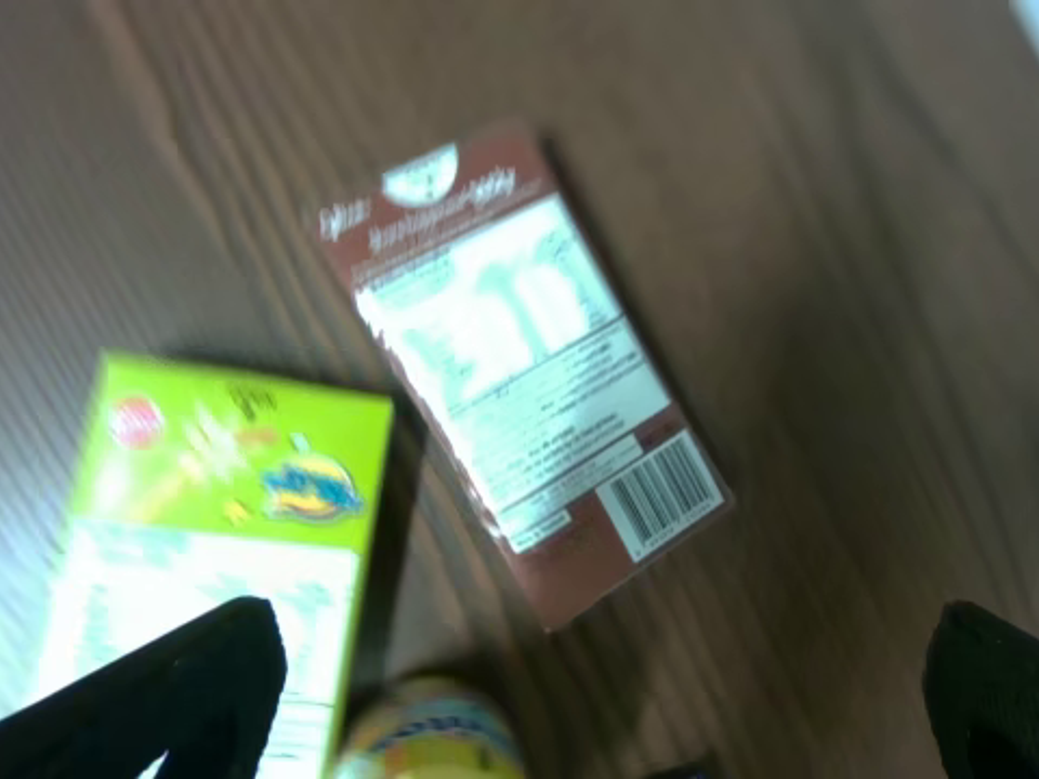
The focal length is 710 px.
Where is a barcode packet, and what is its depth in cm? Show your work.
Location: (459, 258)
Edge pixels: (410, 162), (641, 566)
Span in pixels = sqrt((641 - 410)**2 + (566 - 162)**2) = 465 px
Real span ~ 14.8 cm
Depth = focal length * real span / span in pixels = 710 * 14.8 / 465 = 22.6 cm
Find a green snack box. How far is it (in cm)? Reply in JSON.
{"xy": [230, 468], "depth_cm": 20.1}
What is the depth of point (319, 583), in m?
0.206
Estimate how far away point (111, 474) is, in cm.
19.2
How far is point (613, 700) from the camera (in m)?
0.251
